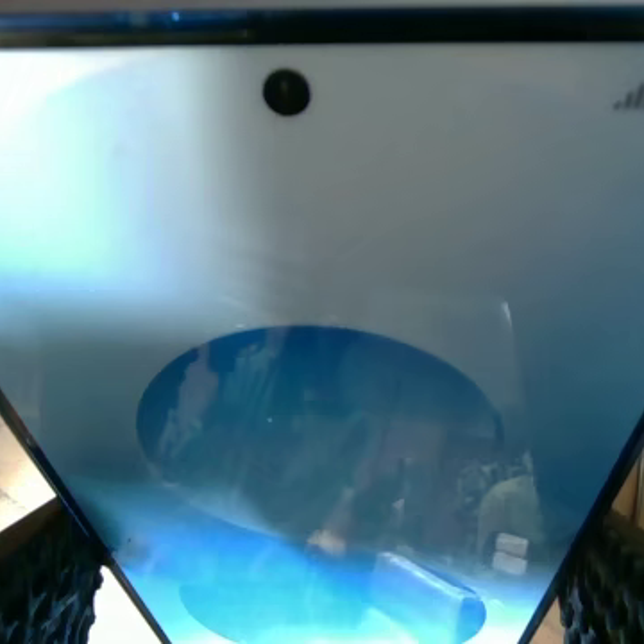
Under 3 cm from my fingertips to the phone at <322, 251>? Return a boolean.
false
